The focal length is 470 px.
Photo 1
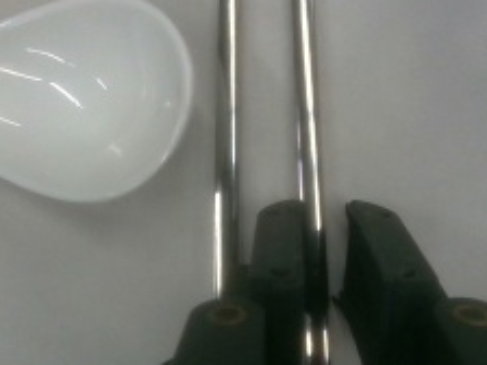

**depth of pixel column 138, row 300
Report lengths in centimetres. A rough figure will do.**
11

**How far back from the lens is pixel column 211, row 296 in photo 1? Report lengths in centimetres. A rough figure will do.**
11

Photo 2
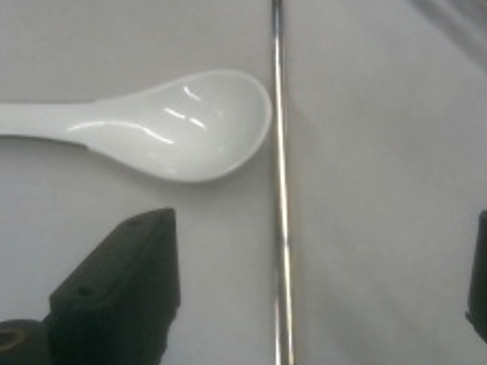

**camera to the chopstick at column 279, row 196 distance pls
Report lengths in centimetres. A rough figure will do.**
17

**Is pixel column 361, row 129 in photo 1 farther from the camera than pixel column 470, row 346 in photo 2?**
No

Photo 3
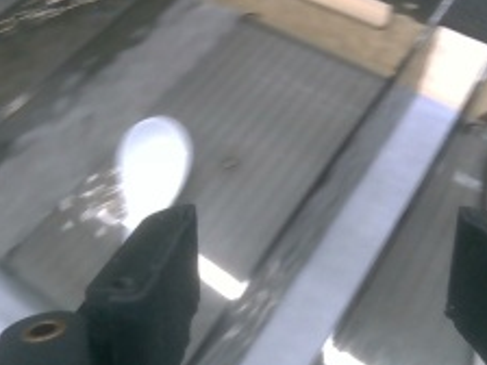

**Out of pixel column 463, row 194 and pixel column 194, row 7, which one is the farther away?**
pixel column 194, row 7

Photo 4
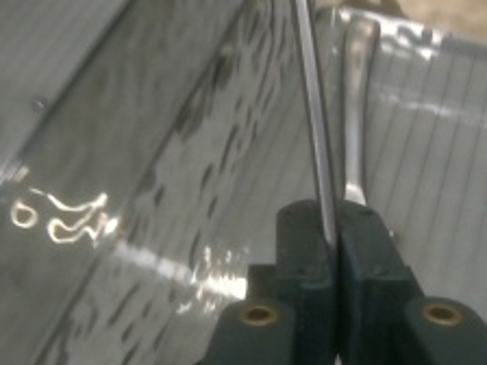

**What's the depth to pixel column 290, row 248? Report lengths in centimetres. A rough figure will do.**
8

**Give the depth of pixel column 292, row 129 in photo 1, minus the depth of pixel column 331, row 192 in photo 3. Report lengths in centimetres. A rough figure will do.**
-12

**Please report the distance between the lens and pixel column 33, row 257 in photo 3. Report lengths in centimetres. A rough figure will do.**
28

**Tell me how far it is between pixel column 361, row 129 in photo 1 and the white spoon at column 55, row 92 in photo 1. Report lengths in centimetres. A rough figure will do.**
7

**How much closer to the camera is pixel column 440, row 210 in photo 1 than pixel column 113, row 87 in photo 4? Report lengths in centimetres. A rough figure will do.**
8

